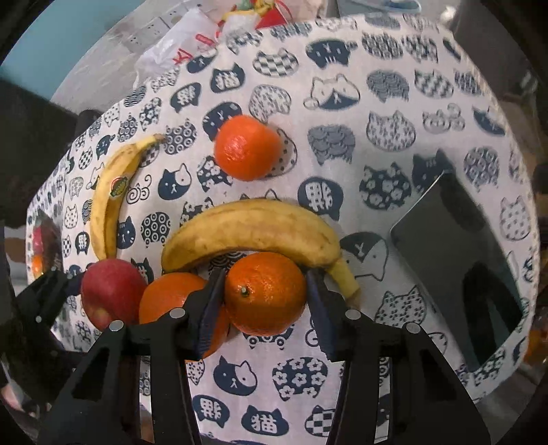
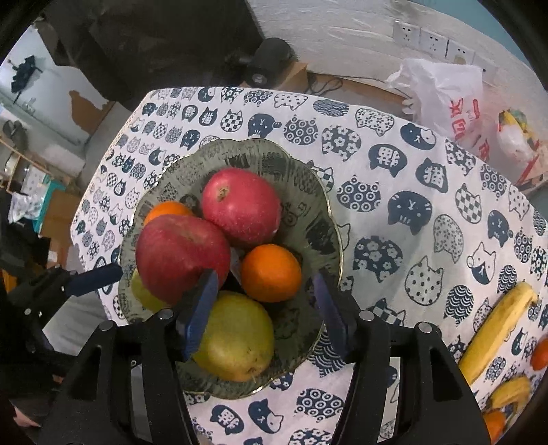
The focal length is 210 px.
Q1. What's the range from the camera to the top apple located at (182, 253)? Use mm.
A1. 123 mm

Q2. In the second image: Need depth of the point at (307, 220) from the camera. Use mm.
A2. 196 mm

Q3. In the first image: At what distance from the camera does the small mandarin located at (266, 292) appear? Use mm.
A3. 98 mm

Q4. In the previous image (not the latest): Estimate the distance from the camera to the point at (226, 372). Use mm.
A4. 138 mm

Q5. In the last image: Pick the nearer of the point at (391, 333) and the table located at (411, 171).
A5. The point at (391, 333)

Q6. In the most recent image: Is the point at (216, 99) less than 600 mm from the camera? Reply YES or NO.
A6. YES

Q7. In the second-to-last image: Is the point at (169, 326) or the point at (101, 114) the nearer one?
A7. The point at (169, 326)

